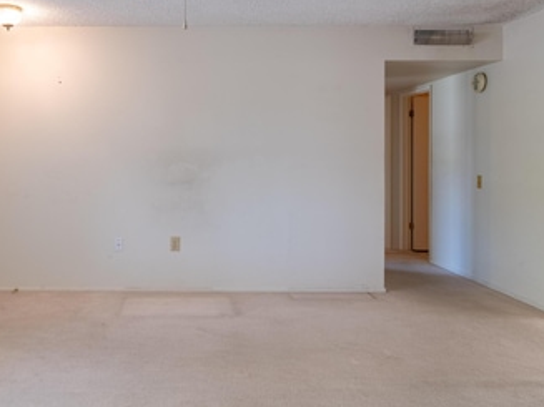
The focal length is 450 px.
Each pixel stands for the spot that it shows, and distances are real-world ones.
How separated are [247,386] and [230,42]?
289cm

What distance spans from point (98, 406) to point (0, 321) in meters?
1.52

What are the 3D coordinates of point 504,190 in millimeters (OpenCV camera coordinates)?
(2035, -157, 4526)

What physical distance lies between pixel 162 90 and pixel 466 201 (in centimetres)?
332

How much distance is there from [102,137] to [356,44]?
98.8 inches

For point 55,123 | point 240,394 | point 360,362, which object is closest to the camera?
point 240,394

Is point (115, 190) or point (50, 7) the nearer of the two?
point (50, 7)

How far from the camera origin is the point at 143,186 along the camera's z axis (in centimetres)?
408

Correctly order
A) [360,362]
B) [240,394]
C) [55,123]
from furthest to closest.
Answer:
[55,123]
[360,362]
[240,394]

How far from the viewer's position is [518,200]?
4.37 meters

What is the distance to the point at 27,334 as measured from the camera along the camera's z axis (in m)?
3.00

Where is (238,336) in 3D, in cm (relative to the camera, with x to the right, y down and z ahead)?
(-26, 89, 323)

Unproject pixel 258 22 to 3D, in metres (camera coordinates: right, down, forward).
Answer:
(-0.13, -1.62, 3.94)

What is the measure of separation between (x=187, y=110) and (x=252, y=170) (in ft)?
2.70

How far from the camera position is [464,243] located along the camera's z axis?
5217 mm

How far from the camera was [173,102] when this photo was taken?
4.04 meters

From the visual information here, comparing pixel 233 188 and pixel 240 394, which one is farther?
pixel 233 188

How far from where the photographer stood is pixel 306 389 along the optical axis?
2.58 metres

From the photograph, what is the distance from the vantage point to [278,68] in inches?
165

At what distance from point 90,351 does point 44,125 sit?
2.15 metres

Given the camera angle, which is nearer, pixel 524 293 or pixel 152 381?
pixel 152 381

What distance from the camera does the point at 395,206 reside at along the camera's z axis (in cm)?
670

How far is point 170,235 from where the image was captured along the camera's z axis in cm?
416
